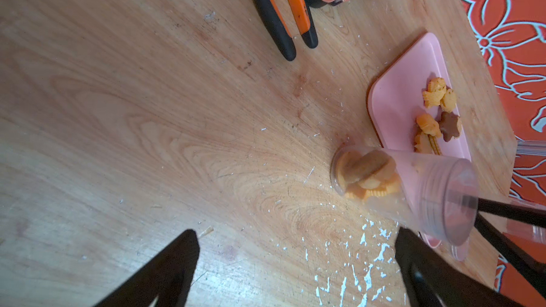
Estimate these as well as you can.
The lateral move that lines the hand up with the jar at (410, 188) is 4 in right.
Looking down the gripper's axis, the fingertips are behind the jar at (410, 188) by 3 in.
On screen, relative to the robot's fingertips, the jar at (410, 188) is higher.
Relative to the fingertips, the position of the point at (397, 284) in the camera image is lower.
